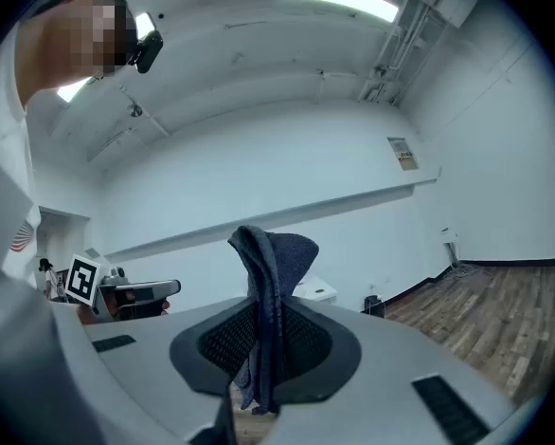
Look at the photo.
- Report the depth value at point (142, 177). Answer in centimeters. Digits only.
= 159.4
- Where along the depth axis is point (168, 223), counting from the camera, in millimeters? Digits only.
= 1485
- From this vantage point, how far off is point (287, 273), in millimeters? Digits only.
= 106
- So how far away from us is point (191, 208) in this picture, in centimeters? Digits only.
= 151.5
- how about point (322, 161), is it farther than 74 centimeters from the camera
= yes
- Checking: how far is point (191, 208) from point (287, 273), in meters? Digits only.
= 1.747
